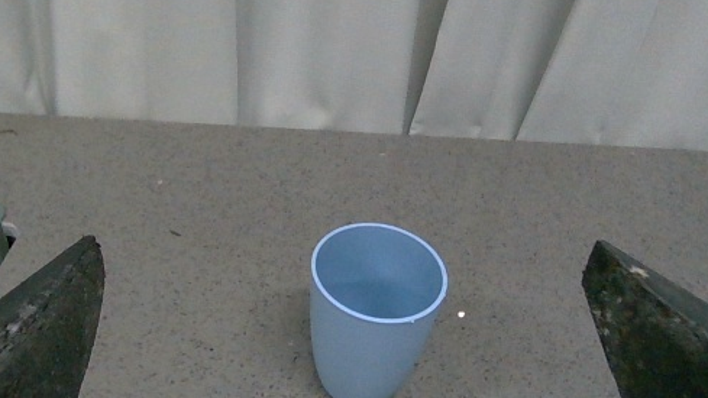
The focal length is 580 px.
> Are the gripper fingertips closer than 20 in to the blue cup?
Yes
